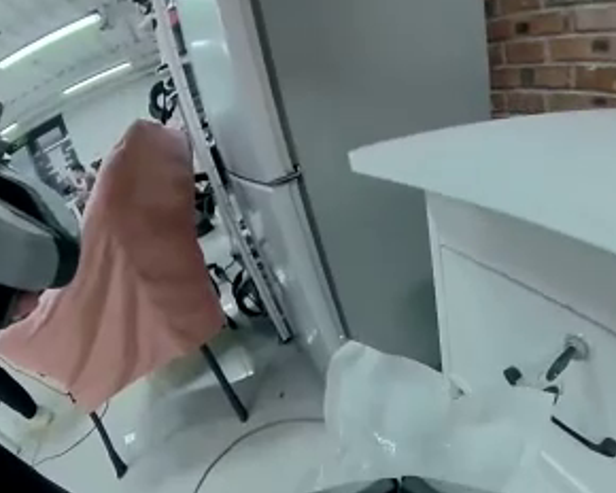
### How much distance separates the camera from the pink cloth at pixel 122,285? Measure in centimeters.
78.9

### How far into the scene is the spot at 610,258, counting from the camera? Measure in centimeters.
11.7

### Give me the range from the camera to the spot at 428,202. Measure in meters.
0.269

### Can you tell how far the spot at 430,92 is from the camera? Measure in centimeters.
61.2

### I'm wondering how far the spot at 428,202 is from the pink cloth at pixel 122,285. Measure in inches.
30.6

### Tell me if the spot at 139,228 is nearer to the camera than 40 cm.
No

